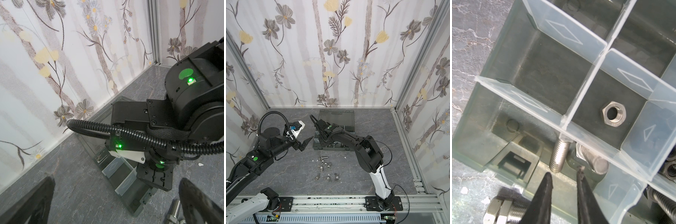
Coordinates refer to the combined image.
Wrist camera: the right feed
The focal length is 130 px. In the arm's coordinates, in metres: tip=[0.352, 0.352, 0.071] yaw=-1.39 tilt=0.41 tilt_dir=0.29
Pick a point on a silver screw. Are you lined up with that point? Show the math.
Silver screw: at (558, 155)
Spot straight below the gripper: (563, 158)
Error right in the image ≈ -0.005 m
Error up in the image ≈ 0.003 m
Image right, in the arm's axes = (cos(yaw), sin(yaw)) = (cos(-1.39), sin(-1.39)) = (0.180, -0.984)
Image up, in the arm's axes = (-sin(yaw), cos(yaw)) = (0.984, 0.180)
Move = error right · image right + error up · image up = -0.005 · (0.180, -0.984) + 0.003 · (0.984, 0.180) = (0.002, 0.005) m
New position = tip + move = (0.352, 0.352) + (0.002, 0.005) = (0.354, 0.357) m
Distance to move = √(0.002² + 0.005²) = 0.005 m
Lined up (within 0.02 m)? 0.005 < 0.02, so yes
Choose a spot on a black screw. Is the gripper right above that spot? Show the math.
Black screw: at (666, 206)
Spot straight below the gripper: (563, 158)
Error right in the image ≈ 0.100 m
Error up in the image ≈ -0.041 m
Image right, in the arm's axes = (cos(yaw), sin(yaw)) = (cos(-1.39), sin(-1.39)) = (0.180, -0.984)
Image up, in the arm's axes = (-sin(yaw), cos(yaw)) = (0.984, 0.180)
Move = error right · image right + error up · image up = 0.100 · (0.180, -0.984) + (-0.041) · (0.984, 0.180) = (-0.022, -0.106) m
New position = tip + move = (0.352, 0.352) + (-0.022, -0.106) = (0.330, 0.246) m
Distance to move = √((-0.022)² + (-0.106)²) = 0.108 m
Lined up (within 0.02 m)? 0.108 ≥ 0.02, so no
